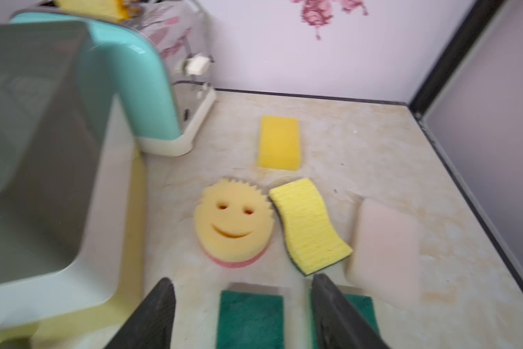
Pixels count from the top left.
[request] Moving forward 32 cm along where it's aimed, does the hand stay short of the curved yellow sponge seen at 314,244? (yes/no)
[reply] No
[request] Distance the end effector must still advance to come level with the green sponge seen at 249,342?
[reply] Approx. 6.7 cm
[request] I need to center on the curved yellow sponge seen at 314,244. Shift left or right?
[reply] Right
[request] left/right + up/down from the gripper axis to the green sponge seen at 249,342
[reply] 0.4 cm to the right; 16.5 cm down
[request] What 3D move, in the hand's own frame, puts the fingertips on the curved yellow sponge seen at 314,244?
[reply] 8.8 cm to the right; 13.7 cm down; 15.7 cm forward
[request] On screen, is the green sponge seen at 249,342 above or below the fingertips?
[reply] Below
